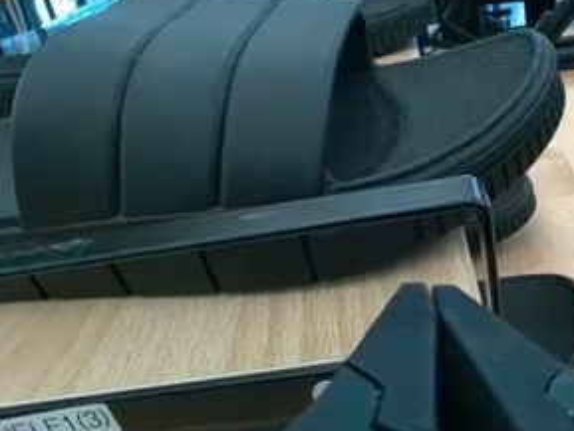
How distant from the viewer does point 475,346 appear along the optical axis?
0.08 m

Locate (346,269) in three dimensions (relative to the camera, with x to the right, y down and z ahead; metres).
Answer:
(0.014, 0.012, 0.143)

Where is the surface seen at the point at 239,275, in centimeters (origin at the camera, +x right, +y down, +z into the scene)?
(-1.0, 1.3, 14.7)

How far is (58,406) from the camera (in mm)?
135

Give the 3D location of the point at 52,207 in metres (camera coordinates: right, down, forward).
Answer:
(-0.061, -0.002, 0.178)

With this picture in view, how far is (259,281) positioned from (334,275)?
0.056 feet

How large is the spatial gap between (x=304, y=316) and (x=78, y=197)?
0.246ft

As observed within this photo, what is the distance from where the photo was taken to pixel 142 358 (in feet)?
0.45

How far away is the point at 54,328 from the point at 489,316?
104 millimetres

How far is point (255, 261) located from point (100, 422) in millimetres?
44

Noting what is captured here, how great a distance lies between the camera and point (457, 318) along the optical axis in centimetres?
8.7

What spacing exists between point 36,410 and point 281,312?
0.170ft

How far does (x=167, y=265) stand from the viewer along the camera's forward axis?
0.15m

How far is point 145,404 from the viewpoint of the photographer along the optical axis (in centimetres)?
13.1

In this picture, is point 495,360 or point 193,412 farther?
point 193,412

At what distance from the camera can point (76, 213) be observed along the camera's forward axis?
177mm

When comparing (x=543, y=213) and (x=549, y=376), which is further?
(x=543, y=213)

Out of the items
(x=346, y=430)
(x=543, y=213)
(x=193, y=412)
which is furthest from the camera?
(x=543, y=213)

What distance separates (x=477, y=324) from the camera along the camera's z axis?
85mm

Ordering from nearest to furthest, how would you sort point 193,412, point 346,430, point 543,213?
point 346,430, point 193,412, point 543,213

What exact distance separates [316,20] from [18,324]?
113 millimetres

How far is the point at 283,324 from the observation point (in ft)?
0.45
